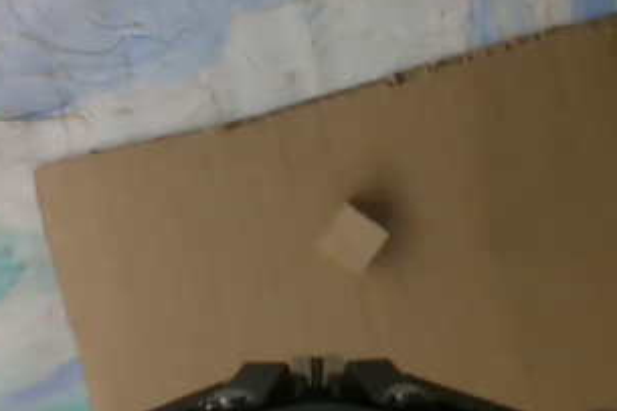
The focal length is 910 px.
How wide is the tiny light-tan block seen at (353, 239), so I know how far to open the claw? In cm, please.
2.0cm
